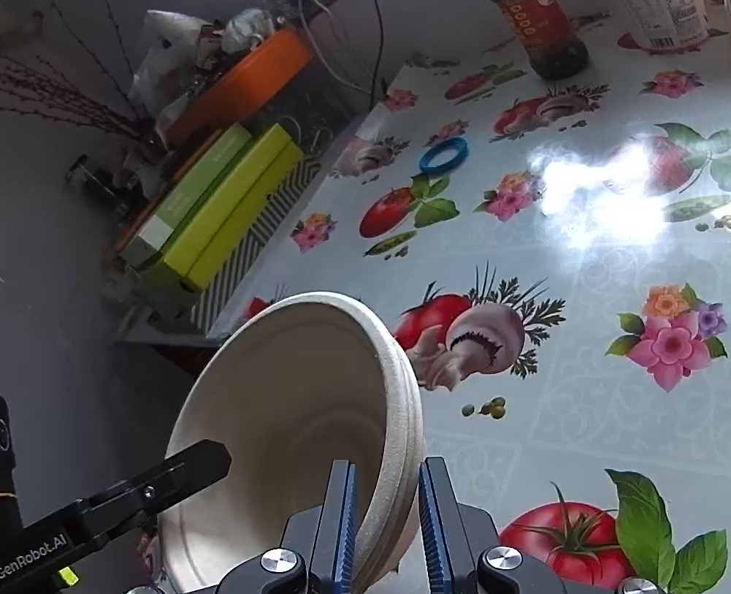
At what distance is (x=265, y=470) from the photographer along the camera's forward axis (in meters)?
0.20

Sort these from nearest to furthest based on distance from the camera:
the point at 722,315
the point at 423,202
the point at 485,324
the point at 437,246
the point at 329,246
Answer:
the point at 722,315 → the point at 485,324 → the point at 437,246 → the point at 423,202 → the point at 329,246

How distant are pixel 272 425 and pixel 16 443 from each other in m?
1.09

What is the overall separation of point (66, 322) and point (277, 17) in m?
0.87

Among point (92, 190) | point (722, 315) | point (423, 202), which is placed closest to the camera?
point (722, 315)

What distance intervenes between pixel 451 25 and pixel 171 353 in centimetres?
101.9

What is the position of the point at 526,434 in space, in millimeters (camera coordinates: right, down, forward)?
(76, 63, 195)

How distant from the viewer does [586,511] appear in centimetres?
15.2

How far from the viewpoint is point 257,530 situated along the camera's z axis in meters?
0.18

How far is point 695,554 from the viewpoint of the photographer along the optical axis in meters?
0.11

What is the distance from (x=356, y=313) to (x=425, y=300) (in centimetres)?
15.8

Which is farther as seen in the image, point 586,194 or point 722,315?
point 586,194

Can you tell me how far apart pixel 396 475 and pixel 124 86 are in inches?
39.62

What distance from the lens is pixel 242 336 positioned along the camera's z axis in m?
0.20

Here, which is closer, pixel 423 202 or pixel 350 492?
pixel 350 492

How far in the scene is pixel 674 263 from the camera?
0.19 meters

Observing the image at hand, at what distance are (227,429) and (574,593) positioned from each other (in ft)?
0.56

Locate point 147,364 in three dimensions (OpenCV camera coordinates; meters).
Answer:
(-0.597, 0.168, 1.114)

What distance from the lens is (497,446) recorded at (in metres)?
0.20

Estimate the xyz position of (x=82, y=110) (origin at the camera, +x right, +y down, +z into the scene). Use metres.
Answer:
(-0.622, -0.434, 0.792)

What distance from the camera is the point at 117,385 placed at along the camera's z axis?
105.1 centimetres

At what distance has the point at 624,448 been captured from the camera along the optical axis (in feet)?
0.52

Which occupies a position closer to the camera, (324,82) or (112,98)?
(324,82)
